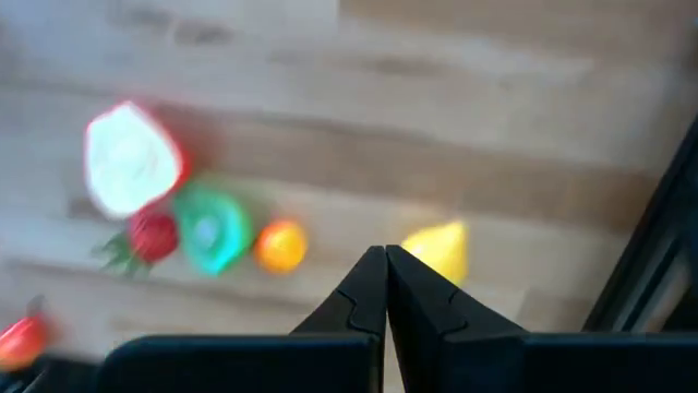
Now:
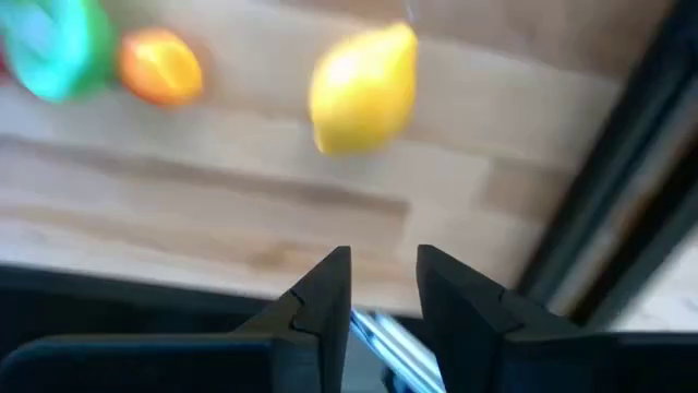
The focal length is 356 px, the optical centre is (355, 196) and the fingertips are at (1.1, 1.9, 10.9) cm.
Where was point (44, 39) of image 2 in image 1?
[209, 236]
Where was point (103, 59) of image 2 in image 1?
[245, 245]
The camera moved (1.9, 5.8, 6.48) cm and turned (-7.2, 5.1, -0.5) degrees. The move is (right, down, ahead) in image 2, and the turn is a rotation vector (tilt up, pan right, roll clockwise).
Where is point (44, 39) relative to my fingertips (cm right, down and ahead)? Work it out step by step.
Match in image 1: (209, 236)
Lens distortion: small
With the camera's turn undone = (209, 236) rotated by (7.2, -5.1, 0.5) degrees = (171, 190)
Shift in y = 190 − 39 = 151 px
Pixels from centre = 190 − 196 = -6 px
Depth = (focal length × move down − pixels from centre × move ahead) ÷ shift = (356 × 5.8 − (-6) × 6.48) ÷ 151 = (2064.8 − (-38.88)) ÷ 151 = 2103.68 ÷ 151 = 13.9 cm
Right of the camera ≈ -12.3 cm
Down from the camera ≈ -6.2 cm
From the fingertips = (right, down, depth) − fingertips = (-12.3, -6.2, 13.9) − (1.1, 1.9, 10.9) = (-13.4, -8.1, 3.0) cm
If I closed now, would that point be between the fingertips? no
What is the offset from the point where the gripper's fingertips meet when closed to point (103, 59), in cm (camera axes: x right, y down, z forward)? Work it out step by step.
Match in image 1: (245, 245)
Lens distortion: small
With the camera's turn undone = (245, 245) rotated by (7.2, -5.1, 0.5) degrees = (210, 200)
Shift in y = 200 − 59 = 141 px
Pixels from centre = 200 − 196 = 4 px
Depth = (focal length × move down − pixels from centre × move ahead) ÷ shift = (356 × 5.8 − 4 × 6.48) ÷ 141 = (2064.8 − 25.92) ÷ 141 = 2038.88 ÷ 141 = 14.5 cm
Right of the camera ≈ -10.5 cm
Down from the camera ≈ -5.6 cm
From the fingertips = (right, down, depth) − fingertips = (-10.5, -5.6, 14.5) − (1.1, 1.9, 10.9) = (-11.6, -7.5, 3.6) cm
If I closed now, would that point be between the fingertips? no
